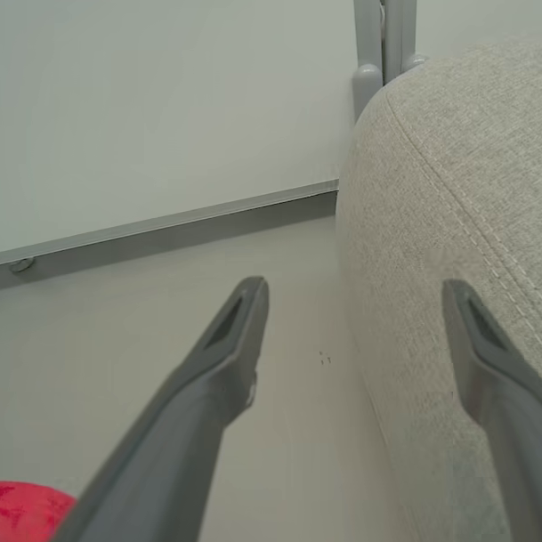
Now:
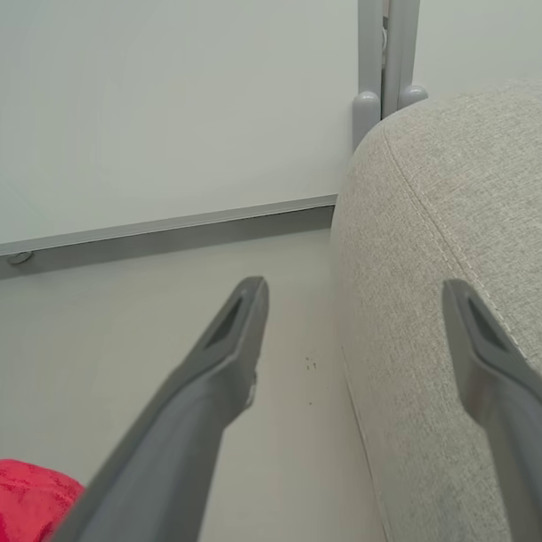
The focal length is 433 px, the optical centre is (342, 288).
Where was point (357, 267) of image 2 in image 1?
[365, 251]
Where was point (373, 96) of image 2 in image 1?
[374, 69]
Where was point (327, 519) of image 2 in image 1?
[349, 523]
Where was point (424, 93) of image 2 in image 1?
[429, 60]
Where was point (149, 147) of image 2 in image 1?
[142, 141]
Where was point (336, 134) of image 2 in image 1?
[337, 114]
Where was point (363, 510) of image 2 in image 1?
[388, 512]
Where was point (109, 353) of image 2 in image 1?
[116, 359]
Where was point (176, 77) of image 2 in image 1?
[163, 64]
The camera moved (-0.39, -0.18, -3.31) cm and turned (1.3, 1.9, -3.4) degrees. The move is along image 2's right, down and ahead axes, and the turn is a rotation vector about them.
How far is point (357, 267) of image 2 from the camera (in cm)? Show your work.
Same point in image 1: (365, 251)
Lens distortion: small
With the camera's turn undone = (365, 251) rotated by (-1.3, -1.9, 3.4) degrees = (352, 262)
Disparity in x = 352 - 357 = -5 px, too small to triangulate
Depth by eye: about 30.4 cm
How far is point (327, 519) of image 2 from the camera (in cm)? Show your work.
Same point in image 1: (349, 523)
Lens distortion: small
With the camera's turn undone = (349, 523) rotated by (-1.3, -1.9, 3.4) degrees = (320, 536)
Disparity in y = 536 - 519 = 17 px
Pixels from centre = 536 - 288 = 248 px
Depth = (focal length * move down - pixels from centre * move ahead) / disparity = (433 * (-0.18) - 248 * (-3.31)) / 17 = (-77.94 - (-820.88)) / 17 = 742.94 / 17 = 43.7 cm
